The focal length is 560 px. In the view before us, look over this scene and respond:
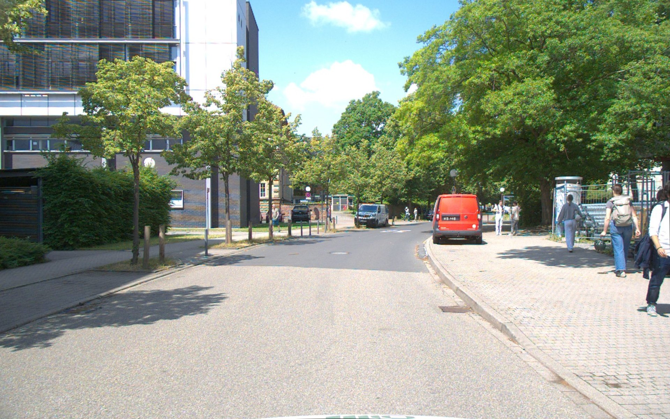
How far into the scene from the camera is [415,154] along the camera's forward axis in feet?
104

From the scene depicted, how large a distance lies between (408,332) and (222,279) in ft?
19.9

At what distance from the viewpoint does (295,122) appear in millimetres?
27013

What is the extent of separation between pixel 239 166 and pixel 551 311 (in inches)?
620

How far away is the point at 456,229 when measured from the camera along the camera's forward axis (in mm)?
20417

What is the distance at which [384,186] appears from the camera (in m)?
50.9

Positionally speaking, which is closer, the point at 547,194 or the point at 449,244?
the point at 449,244

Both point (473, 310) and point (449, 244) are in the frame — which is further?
point (449, 244)

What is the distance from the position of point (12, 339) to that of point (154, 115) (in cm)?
823

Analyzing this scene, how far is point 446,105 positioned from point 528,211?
1102cm

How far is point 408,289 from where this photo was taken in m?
10.5

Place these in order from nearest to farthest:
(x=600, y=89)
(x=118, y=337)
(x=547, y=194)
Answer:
(x=118, y=337), (x=600, y=89), (x=547, y=194)

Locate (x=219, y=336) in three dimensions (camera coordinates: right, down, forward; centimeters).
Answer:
(-146, 149, 676)

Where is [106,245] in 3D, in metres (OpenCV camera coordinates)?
(-9.00, 1.44, 21.67)

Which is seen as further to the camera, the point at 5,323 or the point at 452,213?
the point at 452,213

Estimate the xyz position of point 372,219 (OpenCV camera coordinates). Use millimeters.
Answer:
(2679, 1085, 46780)

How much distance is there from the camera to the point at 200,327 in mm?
7245

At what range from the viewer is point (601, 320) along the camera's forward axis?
7116 mm

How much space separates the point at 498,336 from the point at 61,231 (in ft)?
53.9

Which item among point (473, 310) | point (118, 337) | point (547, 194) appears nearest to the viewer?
point (118, 337)

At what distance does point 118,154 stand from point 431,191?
6823 cm

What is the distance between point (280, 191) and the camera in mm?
68250

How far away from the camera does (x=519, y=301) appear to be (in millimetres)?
8416
